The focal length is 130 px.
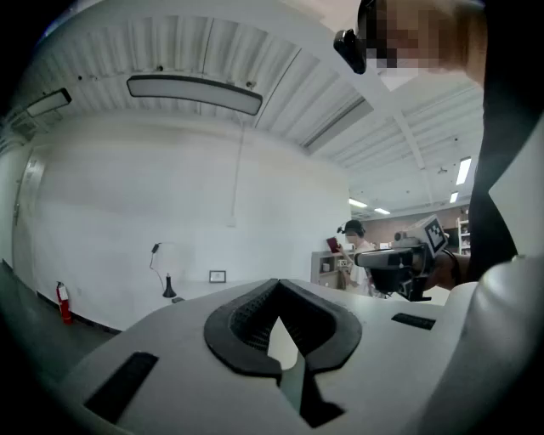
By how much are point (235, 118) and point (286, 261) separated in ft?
6.090

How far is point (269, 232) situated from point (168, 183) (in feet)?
3.718

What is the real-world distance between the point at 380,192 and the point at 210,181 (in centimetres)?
410.0

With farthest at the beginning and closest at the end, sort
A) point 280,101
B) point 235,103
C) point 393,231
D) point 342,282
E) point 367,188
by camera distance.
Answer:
point 393,231 → point 367,188 → point 342,282 → point 280,101 → point 235,103

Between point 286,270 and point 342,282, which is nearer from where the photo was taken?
point 286,270

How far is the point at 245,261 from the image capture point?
4.009ft

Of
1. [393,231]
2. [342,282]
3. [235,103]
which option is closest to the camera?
[235,103]

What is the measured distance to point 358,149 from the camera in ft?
5.680

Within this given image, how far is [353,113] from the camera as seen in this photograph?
1114 millimetres

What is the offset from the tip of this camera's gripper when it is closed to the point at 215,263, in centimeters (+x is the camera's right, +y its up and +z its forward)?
(-57.8, -39.1, 98.7)

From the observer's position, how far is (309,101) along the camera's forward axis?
1116mm

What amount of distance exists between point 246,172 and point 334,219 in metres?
1.417

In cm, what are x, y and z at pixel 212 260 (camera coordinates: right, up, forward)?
(-59.1, -41.1, 109.3)

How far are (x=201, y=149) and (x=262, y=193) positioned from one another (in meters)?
0.836

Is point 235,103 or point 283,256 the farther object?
point 283,256

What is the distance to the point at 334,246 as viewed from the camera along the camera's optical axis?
5.517 ft

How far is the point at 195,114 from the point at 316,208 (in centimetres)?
201.0

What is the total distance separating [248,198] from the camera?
1.336 metres

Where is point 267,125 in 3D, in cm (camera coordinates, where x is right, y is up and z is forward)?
(-12.0, 119.8, 147.9)

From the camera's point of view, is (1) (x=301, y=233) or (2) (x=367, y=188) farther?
(2) (x=367, y=188)

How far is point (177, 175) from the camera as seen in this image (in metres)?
1.045

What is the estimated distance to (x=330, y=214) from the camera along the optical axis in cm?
184.0

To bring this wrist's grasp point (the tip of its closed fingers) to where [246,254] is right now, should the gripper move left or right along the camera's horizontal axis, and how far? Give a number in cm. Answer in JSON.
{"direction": "left", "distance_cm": 31.1}

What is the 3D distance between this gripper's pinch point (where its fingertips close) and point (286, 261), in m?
1.391

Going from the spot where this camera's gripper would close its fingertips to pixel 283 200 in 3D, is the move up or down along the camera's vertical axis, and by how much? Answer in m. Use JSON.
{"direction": "up", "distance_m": 0.248}

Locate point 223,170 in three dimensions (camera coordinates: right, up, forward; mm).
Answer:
(-553, 487, 1259)

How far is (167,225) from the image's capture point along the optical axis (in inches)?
37.72
